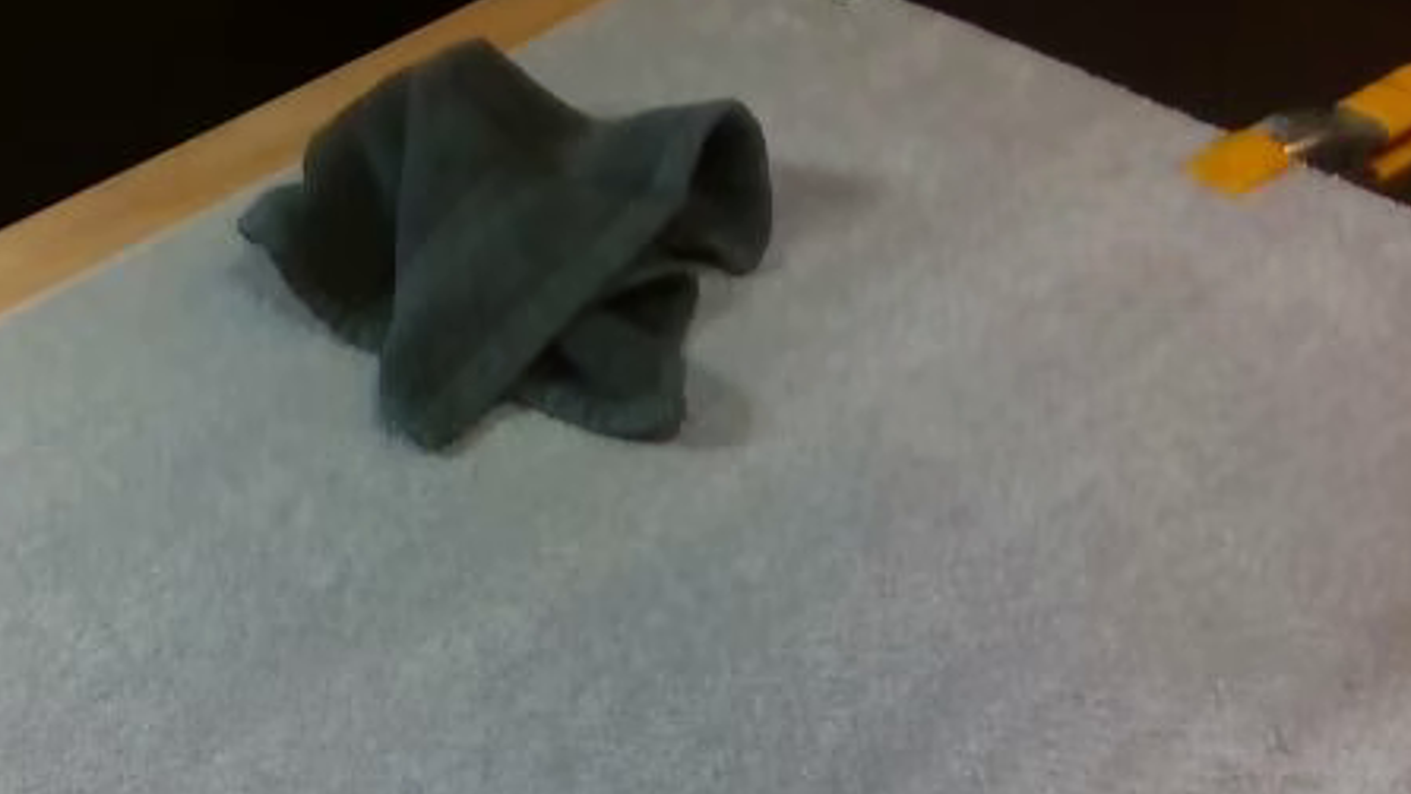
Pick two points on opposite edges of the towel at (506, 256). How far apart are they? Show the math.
True span ≈ 16.4 cm
Edge pixels: (263, 199), (694, 301)
Span in the image = sqrt((694 - 263)^2 + (301 - 199)^2) = 443 px
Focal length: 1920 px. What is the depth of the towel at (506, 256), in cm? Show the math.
Distance from the camera = focal length * true span / span in the image = 1920 * 16.4 / 443 = 71.1 cm
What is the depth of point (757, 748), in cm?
53.6
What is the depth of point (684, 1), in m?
0.84
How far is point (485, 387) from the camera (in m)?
0.65
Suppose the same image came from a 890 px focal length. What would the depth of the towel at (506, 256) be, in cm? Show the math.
Distance from the camera = focal length * true span / span in the image = 890 * 16.4 / 443 = 32.9 cm
